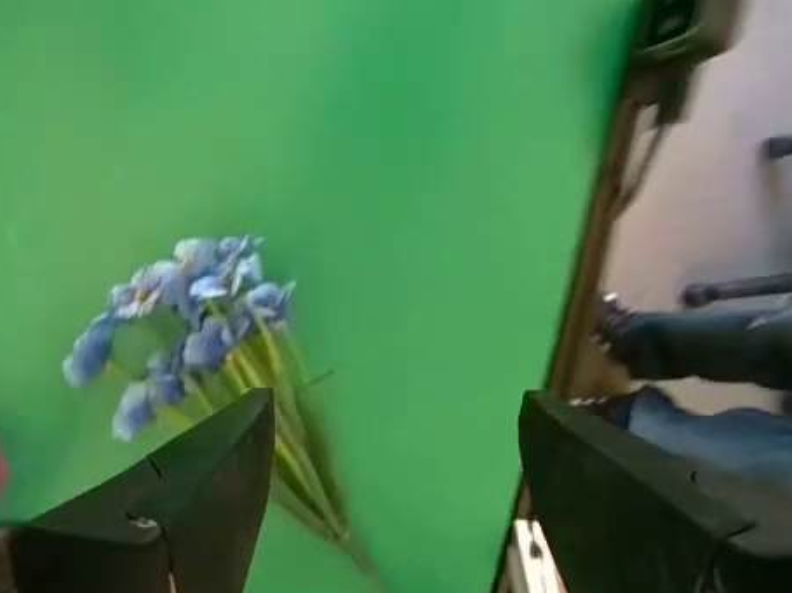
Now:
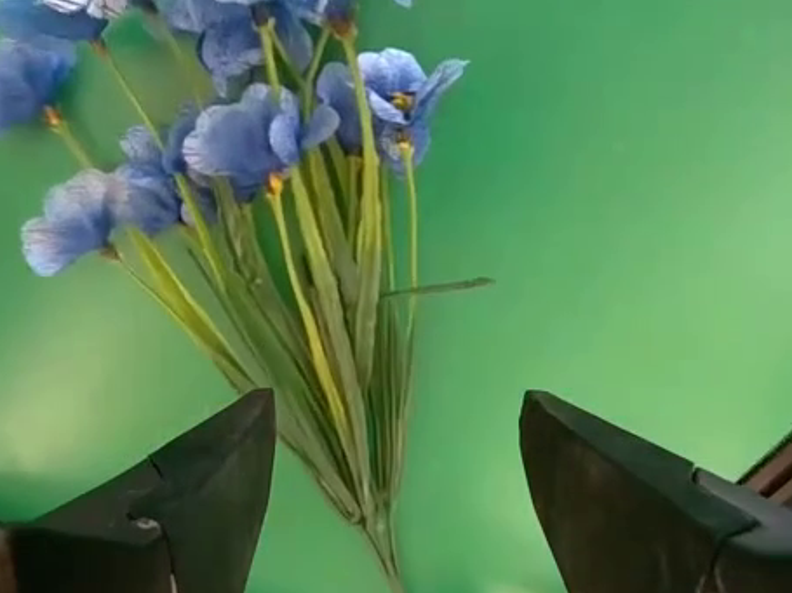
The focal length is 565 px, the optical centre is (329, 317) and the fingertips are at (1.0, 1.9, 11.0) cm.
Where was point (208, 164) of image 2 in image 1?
[195, 360]
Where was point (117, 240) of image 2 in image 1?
[156, 412]
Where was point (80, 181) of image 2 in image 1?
[132, 388]
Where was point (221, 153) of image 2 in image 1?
[201, 352]
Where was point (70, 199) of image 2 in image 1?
[130, 398]
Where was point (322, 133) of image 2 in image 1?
[243, 328]
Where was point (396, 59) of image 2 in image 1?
[264, 288]
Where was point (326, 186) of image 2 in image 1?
[252, 352]
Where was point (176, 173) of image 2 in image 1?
[179, 369]
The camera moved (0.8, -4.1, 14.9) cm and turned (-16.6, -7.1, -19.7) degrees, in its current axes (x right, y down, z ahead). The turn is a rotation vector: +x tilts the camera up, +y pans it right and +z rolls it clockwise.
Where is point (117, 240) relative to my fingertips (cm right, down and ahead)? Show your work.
Same point in image 1: (156, 412)
Lens distortion: small
With the camera's turn undone = (156, 412) rotated by (16.6, 7.1, 19.7) degrees = (235, 199)
Parallax in x = 235 - 117 = 118 px
Pixels from centre = 235 - 329 = -94 px
Depth = (focal length × move right - pixels from centre × move ahead) / parallax = (565 × 0.8 - (-94) × 14.9) / 118 = (452 - (-1400.6)) / 118 = 1852.6 / 118 = 15.7 cm
Right of the camera = (x - centre x) × depth / focal length = (117 - 329) × 15.7 / 565 = -5.9 cm
Down from the camera = (y - centre y) × depth / focal length = (240 - 317) × 15.7 / 565 = -2.1 cm
From the fingertips = (right, down, depth) - fingertips = (-5.9, -2.1, 15.7) - (1.0, 1.9, 11.0) = (-6.9, -4.0, 4.7) cm
If I closed now, would that point be between the fingertips? no
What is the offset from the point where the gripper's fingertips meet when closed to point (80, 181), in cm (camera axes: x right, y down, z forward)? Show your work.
Same point in image 1: (132, 388)
Lens distortion: small
With the camera's turn undone = (132, 388) rotated by (16.6, 7.1, 19.7) degrees = (219, 168)
Parallax in x = 219 - 80 = 139 px
Pixels from centre = 219 - 329 = -110 px
Depth = (focal length × move right - pixels from centre × move ahead) / parallax = (565 × 0.8 - (-110) × 14.9) / 139 = (452 - (-1639)) / 139 = 2091 / 139 = 15.0 cm
Right of the camera = (x - centre x) × depth / focal length = (80 - 329) × 15.0 / 565 = -6.6 cm
Down from the camera = (y - centre y) × depth / focal length = (181 - 317) × 15.0 / 565 = -3.6 cm
From the fingertips = (right, down, depth) - fingertips = (-6.6, -3.6, 15.0) - (1.0, 1.9, 11.0) = (-7.6, -5.5, 4.0) cm
If I closed now, would that point be between the fingertips? no
